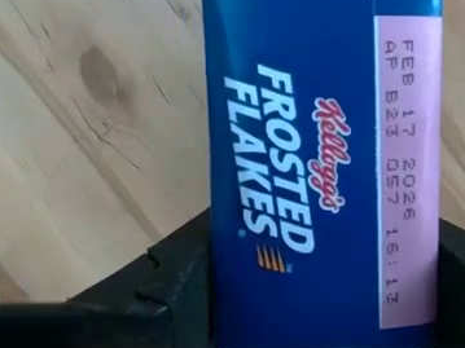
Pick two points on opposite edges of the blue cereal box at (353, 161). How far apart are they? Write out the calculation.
Real size: about 4.0 cm
Edge pixels: (210, 164), (438, 160)
Size in the image = sqrt((438 - 210)^2 + (164 - 160)^2) = 228 px
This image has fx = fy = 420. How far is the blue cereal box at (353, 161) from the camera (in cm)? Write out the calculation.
Distance = focal length * real size / size in the image = 420 * 4.0 / 228 = 7.4 cm
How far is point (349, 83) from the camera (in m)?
0.072
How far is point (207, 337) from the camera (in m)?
0.078
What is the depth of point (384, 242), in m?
0.074
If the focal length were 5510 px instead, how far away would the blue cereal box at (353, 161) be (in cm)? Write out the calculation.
Distance = focal length * real size / size in the image = 5510 * 4.0 / 228 = 96.7 cm
